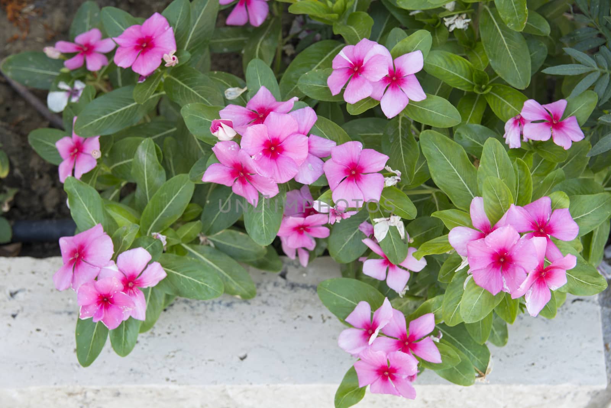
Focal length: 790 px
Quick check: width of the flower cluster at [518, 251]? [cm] It measures about 7.3 cm.
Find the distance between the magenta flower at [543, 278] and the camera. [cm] Around 45.7 cm.
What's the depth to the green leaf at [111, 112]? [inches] Depth: 23.2 in.
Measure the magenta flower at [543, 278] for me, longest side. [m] 0.039 m or so.
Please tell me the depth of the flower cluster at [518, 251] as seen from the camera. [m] The flower cluster at [518, 251] sits about 0.443 m away.
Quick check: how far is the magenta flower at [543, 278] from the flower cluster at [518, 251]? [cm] Approximately 2.8 cm.
